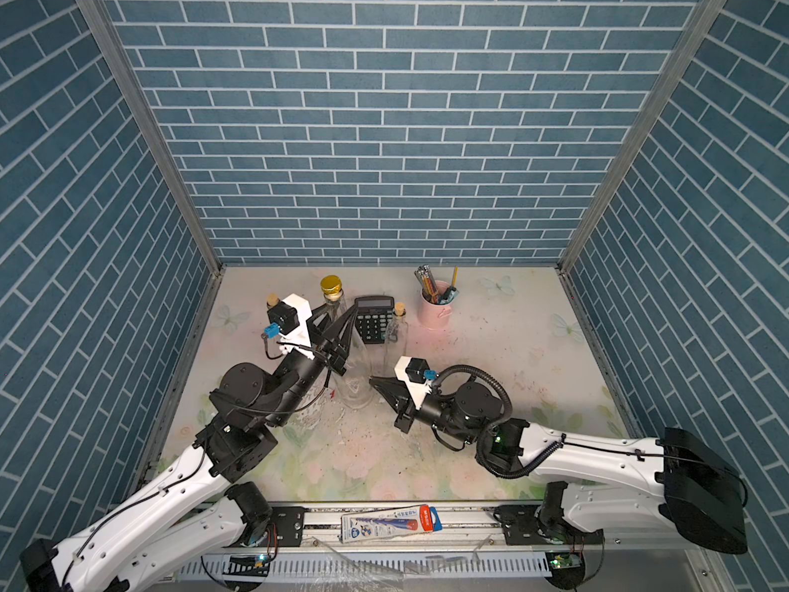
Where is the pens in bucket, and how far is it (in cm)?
(423, 273), 97.0 cm
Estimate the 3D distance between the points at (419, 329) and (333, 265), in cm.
39.3
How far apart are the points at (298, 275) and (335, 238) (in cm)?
17.8
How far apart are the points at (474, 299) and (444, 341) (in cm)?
19.3
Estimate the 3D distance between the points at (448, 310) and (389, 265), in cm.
33.7
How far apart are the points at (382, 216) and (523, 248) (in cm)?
49.5
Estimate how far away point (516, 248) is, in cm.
123.4
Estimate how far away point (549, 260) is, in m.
1.271
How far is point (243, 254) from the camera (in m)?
1.245
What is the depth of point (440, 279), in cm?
102.7
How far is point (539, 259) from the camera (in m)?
1.260
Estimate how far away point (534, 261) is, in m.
1.278
